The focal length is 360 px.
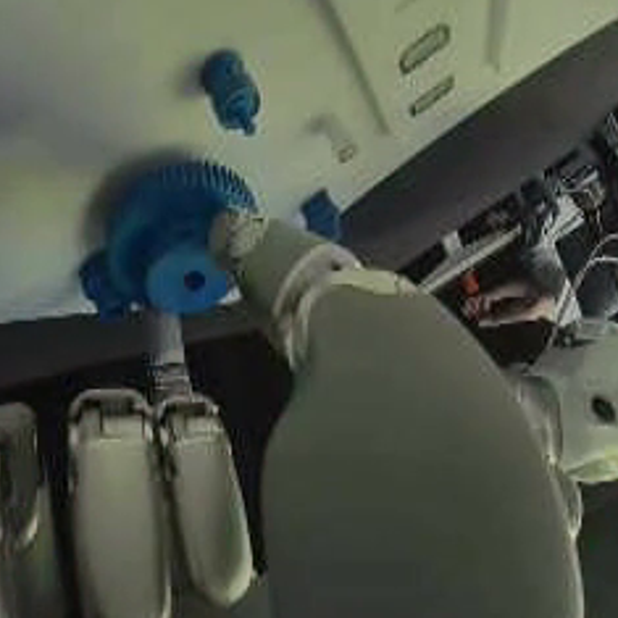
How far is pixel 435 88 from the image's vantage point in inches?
6.12

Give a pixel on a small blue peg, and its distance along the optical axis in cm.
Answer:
[227, 90], 9.3 cm

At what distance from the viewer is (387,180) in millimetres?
255

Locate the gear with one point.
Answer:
(177,235)

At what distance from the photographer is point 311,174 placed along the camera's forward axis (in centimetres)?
18.8

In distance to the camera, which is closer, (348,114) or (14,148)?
(14,148)

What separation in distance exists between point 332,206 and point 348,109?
0.205 feet

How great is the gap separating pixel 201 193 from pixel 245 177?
0.035 m

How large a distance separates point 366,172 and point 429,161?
0.075 m

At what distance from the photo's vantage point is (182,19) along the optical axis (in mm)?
77

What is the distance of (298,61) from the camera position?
113 millimetres

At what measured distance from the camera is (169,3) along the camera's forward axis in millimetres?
71

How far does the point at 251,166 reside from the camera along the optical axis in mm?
152

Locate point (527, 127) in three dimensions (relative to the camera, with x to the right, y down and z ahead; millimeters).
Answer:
(213, -145, 302)

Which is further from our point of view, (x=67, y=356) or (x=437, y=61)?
(x=67, y=356)

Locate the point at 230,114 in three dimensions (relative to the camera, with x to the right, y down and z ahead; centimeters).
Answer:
(-2.1, -4.5, 9.5)

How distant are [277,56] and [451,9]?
67mm

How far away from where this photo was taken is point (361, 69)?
0.402 ft

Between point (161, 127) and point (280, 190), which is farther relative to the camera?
point (280, 190)
